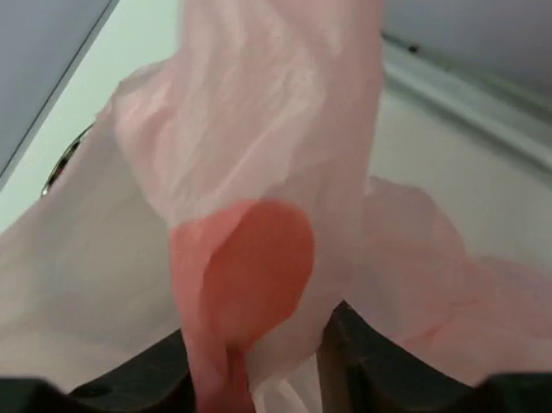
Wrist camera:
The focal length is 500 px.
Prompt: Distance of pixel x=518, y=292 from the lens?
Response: Pixel x=518, y=292 is at a depth of 276 millimetres.

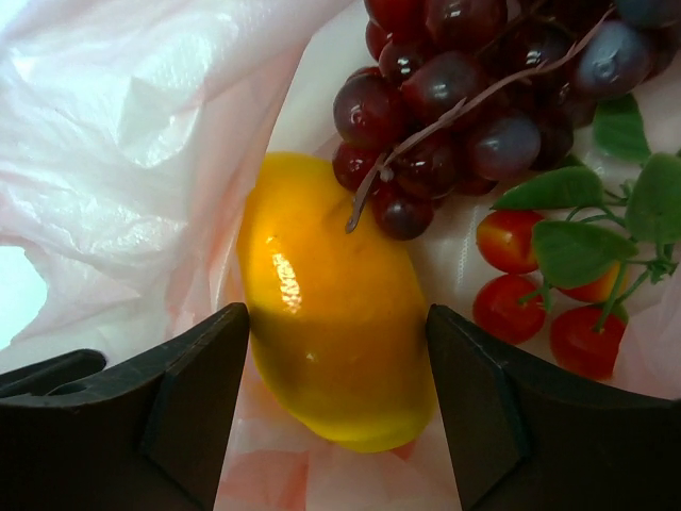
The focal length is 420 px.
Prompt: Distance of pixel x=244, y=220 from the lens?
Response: Pixel x=244, y=220 is at a depth of 135 millimetres.

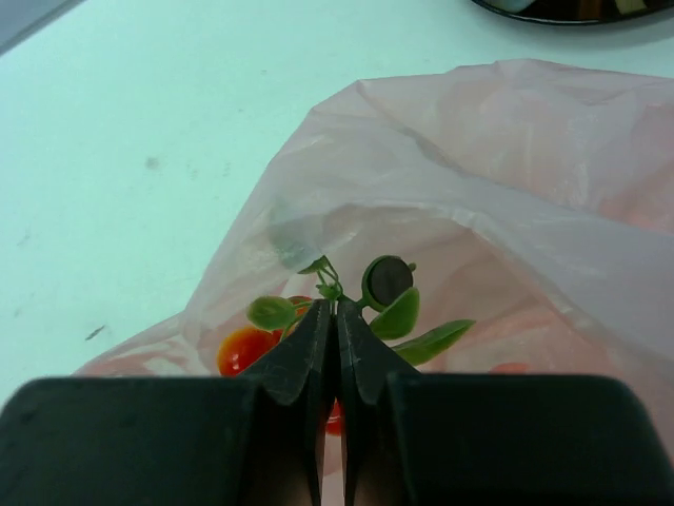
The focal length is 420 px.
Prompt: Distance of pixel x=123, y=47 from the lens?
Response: Pixel x=123, y=47 is at a depth of 460 millimetres.

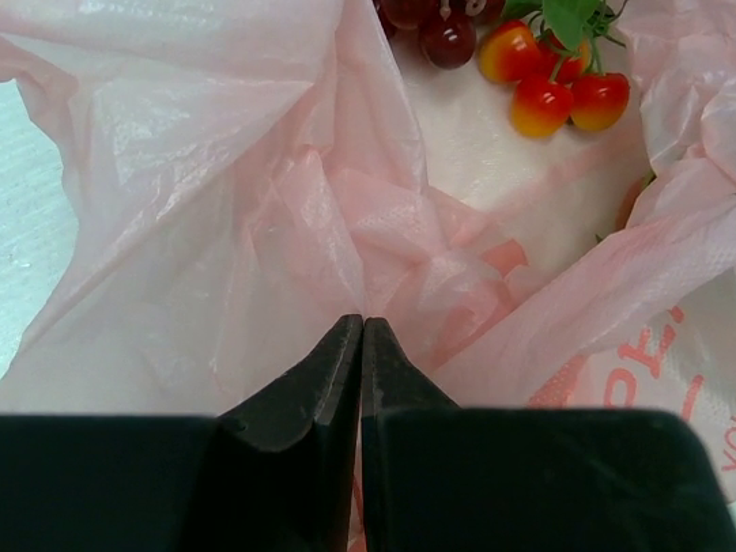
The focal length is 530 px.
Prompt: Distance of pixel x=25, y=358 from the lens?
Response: Pixel x=25, y=358 is at a depth of 161 millimetres.

